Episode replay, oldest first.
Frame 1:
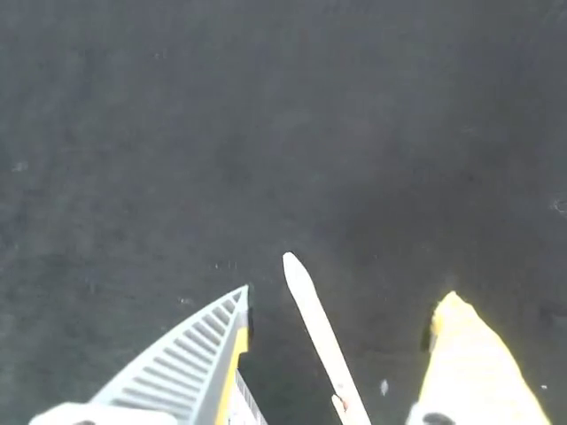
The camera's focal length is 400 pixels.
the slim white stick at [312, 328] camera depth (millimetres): 220
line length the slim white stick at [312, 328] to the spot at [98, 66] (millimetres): 165
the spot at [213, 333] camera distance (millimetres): 102
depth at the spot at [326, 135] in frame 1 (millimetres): 190
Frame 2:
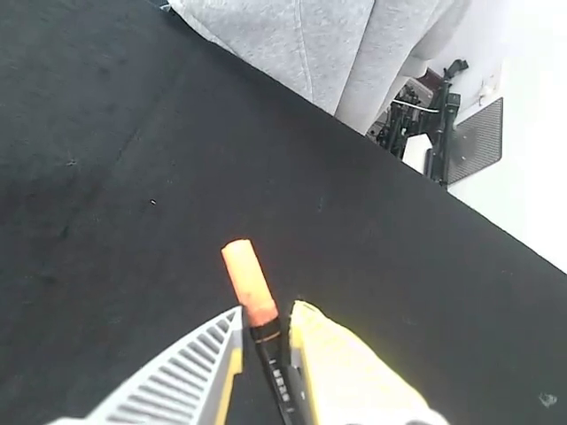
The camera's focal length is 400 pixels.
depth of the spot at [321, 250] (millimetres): 376
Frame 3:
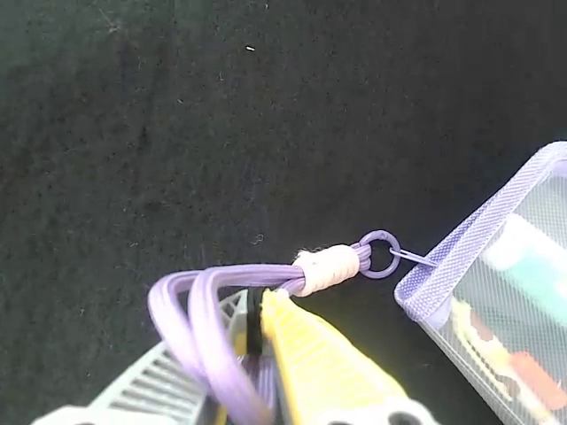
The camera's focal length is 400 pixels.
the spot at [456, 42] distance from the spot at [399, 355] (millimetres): 158
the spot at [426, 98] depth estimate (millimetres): 201
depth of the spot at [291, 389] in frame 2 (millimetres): 125
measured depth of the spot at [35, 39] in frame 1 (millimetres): 163
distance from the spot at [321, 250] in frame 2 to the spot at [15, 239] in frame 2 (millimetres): 243
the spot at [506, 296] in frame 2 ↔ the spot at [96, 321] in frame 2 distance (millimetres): 429
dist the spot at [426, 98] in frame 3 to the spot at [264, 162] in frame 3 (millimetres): 86
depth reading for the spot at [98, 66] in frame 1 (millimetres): 169
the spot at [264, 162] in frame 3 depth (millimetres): 195
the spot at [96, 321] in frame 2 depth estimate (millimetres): 284
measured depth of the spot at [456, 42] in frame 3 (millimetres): 203
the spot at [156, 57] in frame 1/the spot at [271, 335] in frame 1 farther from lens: spot at [271, 335] in frame 1
